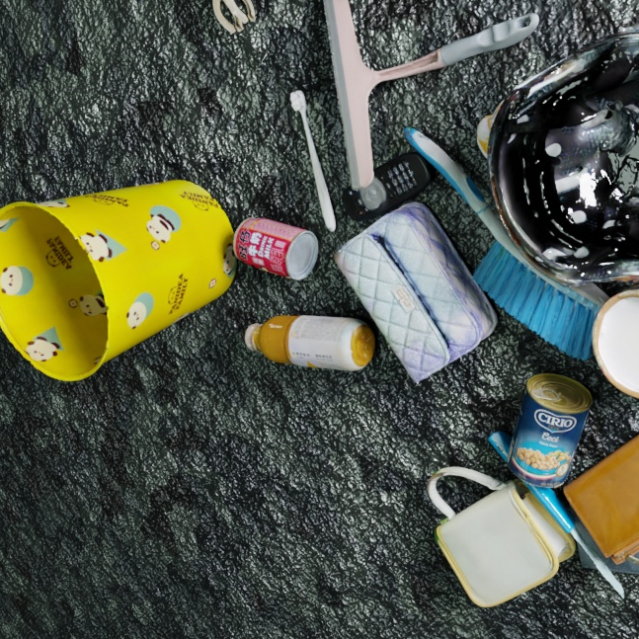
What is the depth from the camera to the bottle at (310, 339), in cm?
120.1
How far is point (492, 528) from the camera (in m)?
1.107
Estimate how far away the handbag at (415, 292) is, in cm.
108.2
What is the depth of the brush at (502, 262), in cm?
100.6
